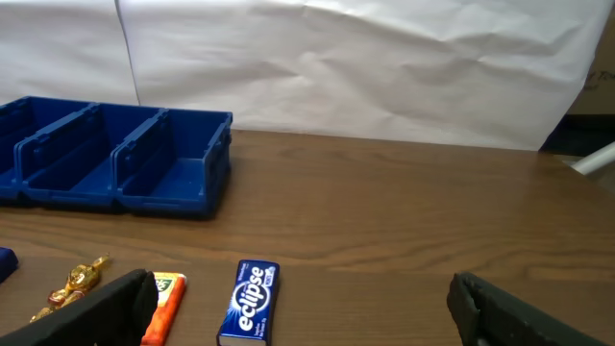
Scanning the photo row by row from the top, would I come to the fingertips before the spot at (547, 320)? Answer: yes
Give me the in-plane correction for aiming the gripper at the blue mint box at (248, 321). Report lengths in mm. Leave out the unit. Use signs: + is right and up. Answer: (-46, -137)
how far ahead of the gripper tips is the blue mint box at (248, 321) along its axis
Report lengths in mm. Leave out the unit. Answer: 84
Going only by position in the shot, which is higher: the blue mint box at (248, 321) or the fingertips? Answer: the fingertips
